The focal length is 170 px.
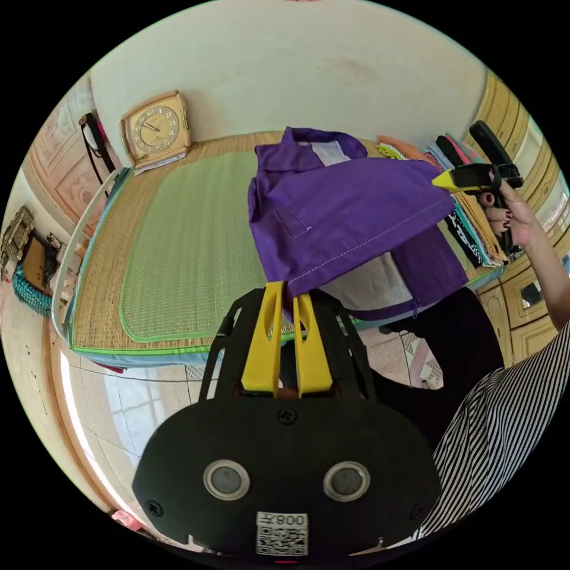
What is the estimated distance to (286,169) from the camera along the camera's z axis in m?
0.487

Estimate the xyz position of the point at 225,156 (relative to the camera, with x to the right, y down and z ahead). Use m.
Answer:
(-0.259, -0.558, 0.533)

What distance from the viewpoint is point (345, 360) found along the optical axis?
70 millimetres

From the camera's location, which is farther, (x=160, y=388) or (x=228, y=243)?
(x=160, y=388)

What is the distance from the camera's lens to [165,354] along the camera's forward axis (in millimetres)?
291

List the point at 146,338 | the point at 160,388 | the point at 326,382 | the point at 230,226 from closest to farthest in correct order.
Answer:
the point at 326,382
the point at 146,338
the point at 230,226
the point at 160,388

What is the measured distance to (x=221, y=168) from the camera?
1.649 feet

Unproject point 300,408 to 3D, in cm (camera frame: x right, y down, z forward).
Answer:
(0.5, 4.1, 4.9)

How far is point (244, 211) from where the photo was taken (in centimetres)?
42.9

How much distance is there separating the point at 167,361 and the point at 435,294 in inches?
26.88

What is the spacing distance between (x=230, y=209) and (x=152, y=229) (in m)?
0.265

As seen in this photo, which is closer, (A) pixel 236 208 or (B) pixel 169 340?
(B) pixel 169 340

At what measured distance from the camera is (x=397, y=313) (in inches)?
12.59

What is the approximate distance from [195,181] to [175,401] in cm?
111.0

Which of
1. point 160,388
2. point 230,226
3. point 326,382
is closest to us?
point 326,382

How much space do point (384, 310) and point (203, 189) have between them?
2.101 feet

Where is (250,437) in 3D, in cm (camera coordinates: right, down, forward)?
(-1.2, 4.7, 4.0)

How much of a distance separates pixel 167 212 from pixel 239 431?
0.619 m

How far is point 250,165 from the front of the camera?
1.663 ft

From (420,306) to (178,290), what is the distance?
583mm

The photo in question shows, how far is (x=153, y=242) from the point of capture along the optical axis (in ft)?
1.269

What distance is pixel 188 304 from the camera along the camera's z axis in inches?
13.06
